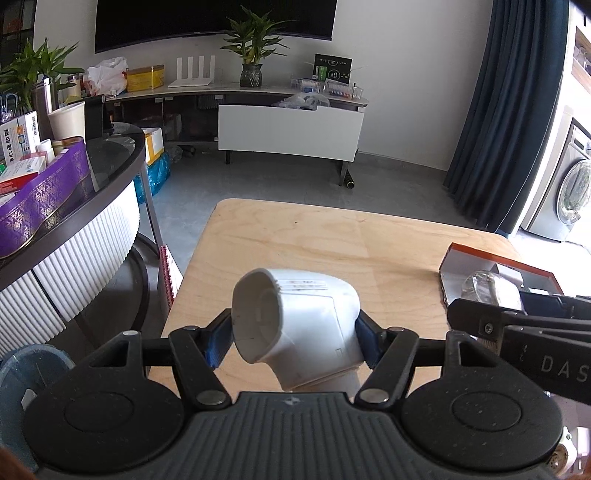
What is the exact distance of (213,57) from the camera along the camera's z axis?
113.6cm

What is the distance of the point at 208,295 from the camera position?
283mm

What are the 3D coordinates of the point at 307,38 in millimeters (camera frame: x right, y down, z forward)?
(67, -1145, 1118)

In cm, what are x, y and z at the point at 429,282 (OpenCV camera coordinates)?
(17.6, 3.1, 33.5)

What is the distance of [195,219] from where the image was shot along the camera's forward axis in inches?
40.15

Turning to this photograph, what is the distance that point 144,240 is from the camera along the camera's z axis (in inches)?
33.17

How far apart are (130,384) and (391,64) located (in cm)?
169.5

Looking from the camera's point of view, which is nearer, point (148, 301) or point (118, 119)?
point (148, 301)

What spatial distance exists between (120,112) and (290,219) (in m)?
1.25

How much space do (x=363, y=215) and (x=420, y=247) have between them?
10.6cm

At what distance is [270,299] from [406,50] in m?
1.68

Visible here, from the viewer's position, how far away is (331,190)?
4.325ft

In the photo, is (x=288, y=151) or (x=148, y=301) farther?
(x=288, y=151)

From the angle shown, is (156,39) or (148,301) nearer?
(148,301)

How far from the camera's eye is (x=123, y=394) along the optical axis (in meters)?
0.06

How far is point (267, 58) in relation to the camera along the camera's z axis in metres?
1.20

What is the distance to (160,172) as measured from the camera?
1.13 metres

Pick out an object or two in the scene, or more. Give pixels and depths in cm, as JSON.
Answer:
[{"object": "wooden table", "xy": [332, 240], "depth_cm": 37.9}]
